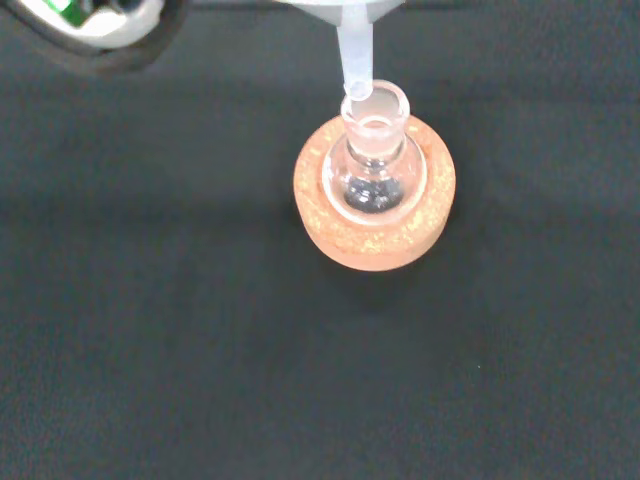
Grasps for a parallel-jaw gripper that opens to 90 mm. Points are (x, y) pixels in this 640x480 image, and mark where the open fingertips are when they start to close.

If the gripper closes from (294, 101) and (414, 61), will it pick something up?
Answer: Yes

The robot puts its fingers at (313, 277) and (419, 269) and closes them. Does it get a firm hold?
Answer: No

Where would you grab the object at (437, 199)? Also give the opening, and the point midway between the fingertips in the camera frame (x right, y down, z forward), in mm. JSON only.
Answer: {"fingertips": [[283, 90], [432, 109]], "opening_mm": 57, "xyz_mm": [13, -54, 232]}

